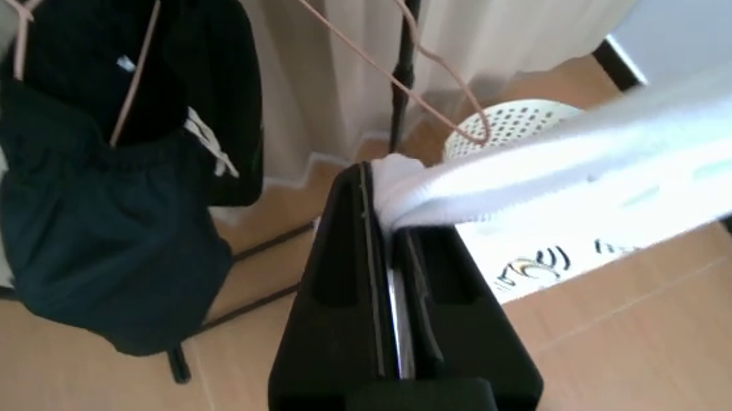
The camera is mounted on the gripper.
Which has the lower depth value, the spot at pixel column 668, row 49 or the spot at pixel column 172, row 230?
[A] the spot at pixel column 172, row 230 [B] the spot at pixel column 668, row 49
[A] the spot at pixel column 172, row 230
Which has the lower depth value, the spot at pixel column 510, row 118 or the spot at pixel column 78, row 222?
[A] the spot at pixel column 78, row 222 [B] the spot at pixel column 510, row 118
[A] the spot at pixel column 78, row 222
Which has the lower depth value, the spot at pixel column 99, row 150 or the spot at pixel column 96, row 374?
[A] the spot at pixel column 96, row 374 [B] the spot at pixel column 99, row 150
[B] the spot at pixel column 99, row 150
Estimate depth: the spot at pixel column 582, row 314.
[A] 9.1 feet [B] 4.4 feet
[B] 4.4 feet
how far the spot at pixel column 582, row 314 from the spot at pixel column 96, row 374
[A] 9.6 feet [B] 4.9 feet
[B] 4.9 feet
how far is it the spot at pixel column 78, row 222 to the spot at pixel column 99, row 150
0.2 feet
